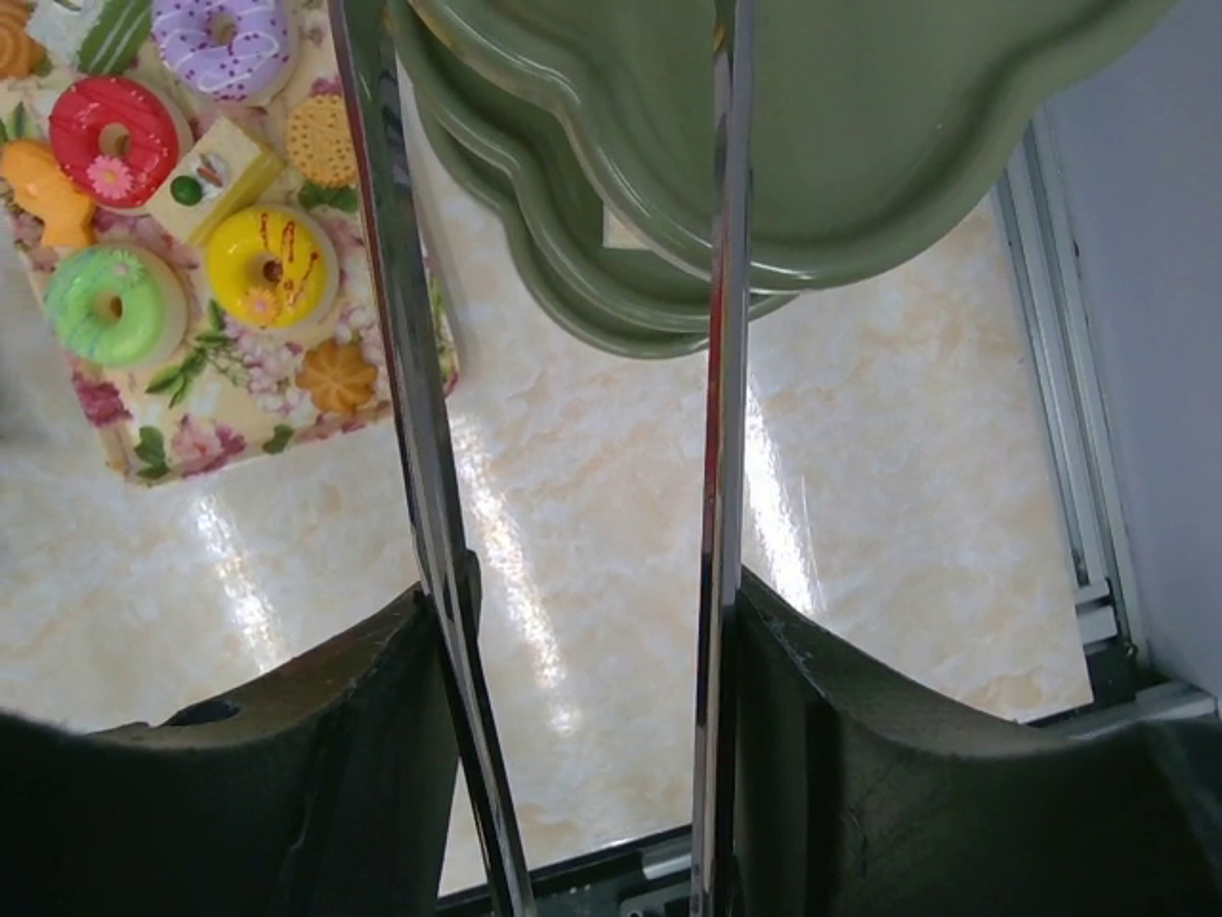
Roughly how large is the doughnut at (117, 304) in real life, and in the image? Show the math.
Actual size ≈ 6.4 cm
Edges: (116, 245), (116, 367)
Size in pixels = 367 - 245 = 122 px
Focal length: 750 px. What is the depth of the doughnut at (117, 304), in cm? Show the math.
Distance = focal length × actual size / size in pixels = 750 × 6.4 / 122 = 39.3 cm
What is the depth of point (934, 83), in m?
0.185
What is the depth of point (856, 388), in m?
0.451
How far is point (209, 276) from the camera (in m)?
0.396
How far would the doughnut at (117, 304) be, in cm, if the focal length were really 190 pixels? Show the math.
Distance = focal length × actual size / size in pixels = 190 × 6.4 / 122 = 10.0 cm
